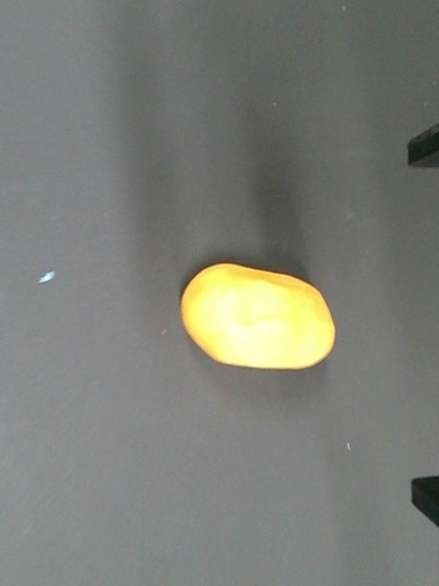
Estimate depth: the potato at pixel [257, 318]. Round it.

~0.29 m

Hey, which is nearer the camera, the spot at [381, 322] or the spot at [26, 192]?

the spot at [26, 192]

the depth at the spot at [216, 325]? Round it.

~0.29 m

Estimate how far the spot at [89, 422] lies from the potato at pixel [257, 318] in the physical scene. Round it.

~0.11 m

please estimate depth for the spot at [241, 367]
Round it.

~0.34 m

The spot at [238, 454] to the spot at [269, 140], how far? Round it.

~0.20 m

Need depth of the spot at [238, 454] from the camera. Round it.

~0.33 m

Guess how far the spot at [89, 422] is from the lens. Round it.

~0.31 m

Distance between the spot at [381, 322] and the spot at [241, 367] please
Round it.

~0.11 m

